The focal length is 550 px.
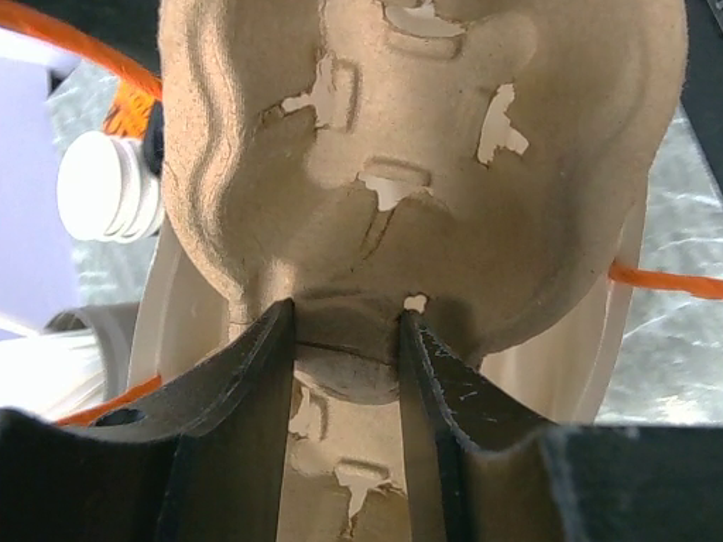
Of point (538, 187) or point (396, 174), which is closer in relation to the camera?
point (538, 187)

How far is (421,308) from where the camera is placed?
138 millimetres

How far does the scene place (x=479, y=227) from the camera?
5.57 inches

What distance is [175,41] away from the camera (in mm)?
117

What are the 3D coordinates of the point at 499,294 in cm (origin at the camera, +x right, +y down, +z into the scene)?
(3.3, 0.5, 13.0)

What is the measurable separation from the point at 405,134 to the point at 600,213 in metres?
0.060

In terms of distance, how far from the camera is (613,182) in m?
0.110

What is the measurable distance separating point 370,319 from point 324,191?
0.042m

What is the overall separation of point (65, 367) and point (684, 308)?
17.13 inches

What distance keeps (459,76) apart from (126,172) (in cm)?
35.2

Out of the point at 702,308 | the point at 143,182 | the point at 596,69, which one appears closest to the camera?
the point at 596,69

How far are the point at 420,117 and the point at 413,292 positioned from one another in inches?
1.91

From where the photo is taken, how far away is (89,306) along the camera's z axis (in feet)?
1.442

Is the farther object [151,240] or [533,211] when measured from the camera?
[151,240]

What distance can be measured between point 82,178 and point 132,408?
16.72 inches

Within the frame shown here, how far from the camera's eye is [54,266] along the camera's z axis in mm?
731

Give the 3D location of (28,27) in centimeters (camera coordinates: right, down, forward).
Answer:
(-8.3, -6.1, 13.6)

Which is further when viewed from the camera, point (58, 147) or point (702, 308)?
point (58, 147)

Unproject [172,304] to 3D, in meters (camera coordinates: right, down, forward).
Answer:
(-0.049, 0.009, 0.146)

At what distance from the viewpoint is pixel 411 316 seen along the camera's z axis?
133mm

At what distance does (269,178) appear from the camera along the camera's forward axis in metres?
0.146

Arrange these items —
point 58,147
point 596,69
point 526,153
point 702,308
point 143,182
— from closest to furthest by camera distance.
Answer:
point 596,69 < point 526,153 < point 702,308 < point 143,182 < point 58,147

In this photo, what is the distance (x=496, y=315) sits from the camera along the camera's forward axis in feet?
0.425
